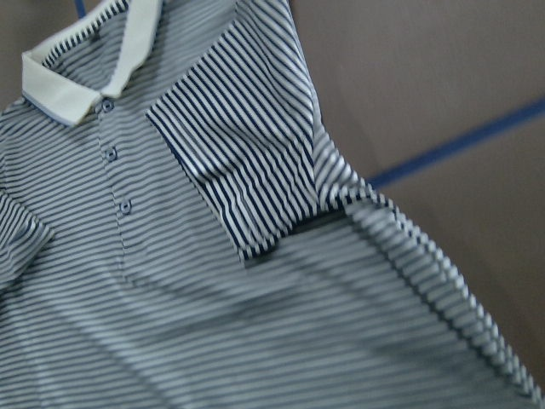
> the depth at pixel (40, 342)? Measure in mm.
about 358 millimeters
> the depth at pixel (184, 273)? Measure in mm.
about 309 millimeters
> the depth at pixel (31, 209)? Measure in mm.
about 395 millimeters
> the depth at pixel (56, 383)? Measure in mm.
about 344 millimeters
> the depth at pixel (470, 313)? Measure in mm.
about 232 millimeters
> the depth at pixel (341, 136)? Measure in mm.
about 282 millimeters
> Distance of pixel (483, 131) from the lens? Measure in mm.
about 246 millimeters
